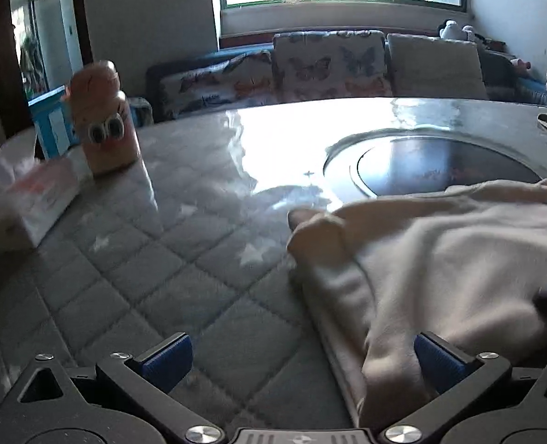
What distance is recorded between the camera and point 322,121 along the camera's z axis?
19.97 inches

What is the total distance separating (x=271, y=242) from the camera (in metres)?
0.256

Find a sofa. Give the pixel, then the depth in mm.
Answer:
[329, 63], 1675 mm

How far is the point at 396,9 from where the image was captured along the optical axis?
226.0cm

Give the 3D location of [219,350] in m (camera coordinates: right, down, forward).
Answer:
(-0.031, 0.069, 0.178)

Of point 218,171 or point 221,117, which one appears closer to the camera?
point 218,171

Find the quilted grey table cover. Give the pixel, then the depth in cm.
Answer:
(126,280), 23.8 cm

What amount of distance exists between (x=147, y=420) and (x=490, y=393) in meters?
0.082

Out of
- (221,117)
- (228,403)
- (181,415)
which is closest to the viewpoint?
(181,415)

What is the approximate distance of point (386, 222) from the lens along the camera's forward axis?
0.224 m

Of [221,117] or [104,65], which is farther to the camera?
[221,117]

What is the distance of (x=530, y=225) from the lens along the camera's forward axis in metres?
0.209

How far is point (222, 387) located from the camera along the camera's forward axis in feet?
0.517

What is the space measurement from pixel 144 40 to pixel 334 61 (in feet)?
3.639

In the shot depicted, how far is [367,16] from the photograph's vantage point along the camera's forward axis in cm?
228.3

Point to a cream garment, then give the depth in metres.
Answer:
(463,261), 0.181 metres

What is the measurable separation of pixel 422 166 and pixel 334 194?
119 mm

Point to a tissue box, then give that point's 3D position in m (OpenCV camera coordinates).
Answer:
(29,201), at (-0.256, -0.027, 0.293)

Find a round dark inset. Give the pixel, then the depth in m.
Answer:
(440,165), 0.354 m

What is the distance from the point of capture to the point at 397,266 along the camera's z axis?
18.0cm

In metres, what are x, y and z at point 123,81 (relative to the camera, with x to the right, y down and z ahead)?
(-0.929, -0.871, 1.841)

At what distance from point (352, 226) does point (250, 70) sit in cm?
168.7
